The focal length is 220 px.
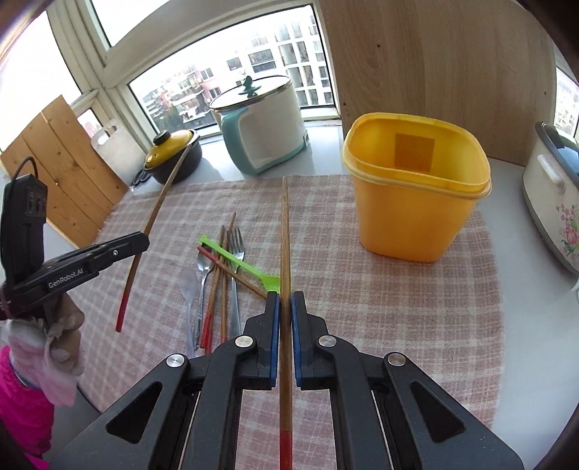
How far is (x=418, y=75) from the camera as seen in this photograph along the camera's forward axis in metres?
0.263

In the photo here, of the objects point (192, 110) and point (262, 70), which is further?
point (192, 110)

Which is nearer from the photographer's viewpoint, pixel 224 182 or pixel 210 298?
pixel 210 298

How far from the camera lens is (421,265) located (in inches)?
9.39

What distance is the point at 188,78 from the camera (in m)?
0.473

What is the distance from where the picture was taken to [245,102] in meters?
0.310

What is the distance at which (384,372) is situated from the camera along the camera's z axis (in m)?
0.062

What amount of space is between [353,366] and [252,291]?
9.03 inches

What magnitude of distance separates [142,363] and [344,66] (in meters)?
0.602

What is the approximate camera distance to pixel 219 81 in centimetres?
48.1

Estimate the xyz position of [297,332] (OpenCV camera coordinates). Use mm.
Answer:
(5, 38, 87)

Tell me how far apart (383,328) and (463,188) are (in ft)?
0.537

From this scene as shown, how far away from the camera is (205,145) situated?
0.588 metres

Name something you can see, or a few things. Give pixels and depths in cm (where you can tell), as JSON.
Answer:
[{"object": "matching red-ended chopstick", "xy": [284, 224]}, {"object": "wooden panel", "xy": [434, 72]}, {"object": "floral rice cooker", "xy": [553, 213]}, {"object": "open yellow container", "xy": [416, 217], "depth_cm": 17.5}]

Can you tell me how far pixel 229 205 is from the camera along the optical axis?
1.279 ft

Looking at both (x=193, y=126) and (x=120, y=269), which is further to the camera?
(x=193, y=126)

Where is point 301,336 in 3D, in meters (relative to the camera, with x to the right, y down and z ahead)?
(0.006, 0.038, 0.083)

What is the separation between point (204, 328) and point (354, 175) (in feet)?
0.806
